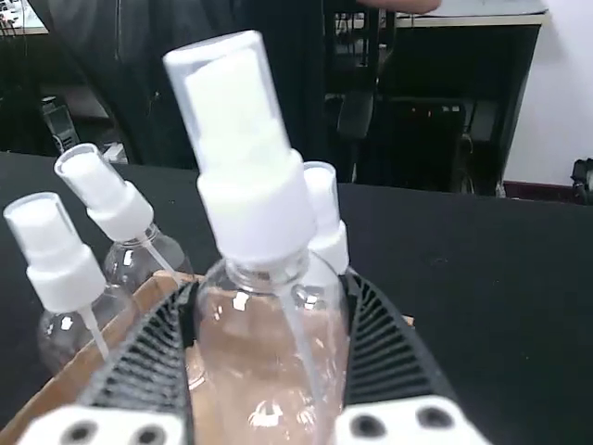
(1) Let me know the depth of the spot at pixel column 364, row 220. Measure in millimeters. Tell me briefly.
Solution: The camera is 359 millimeters from the spot at pixel column 364, row 220.
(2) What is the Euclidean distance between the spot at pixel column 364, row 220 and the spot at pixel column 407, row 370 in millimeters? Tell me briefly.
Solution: Roughly 273 millimeters in a straight line.
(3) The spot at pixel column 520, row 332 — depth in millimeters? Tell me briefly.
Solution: The depth is 257 millimeters.
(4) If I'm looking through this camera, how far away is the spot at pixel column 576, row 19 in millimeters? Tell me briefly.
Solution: 1243 millimeters.
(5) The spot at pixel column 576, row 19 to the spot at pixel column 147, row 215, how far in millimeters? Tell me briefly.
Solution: My estimate is 1516 millimeters.
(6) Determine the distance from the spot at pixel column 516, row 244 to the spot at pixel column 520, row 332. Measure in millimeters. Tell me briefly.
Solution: Close to 84 millimeters.
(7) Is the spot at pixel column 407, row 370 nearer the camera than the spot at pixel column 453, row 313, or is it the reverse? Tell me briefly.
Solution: That would be the spot at pixel column 407, row 370.
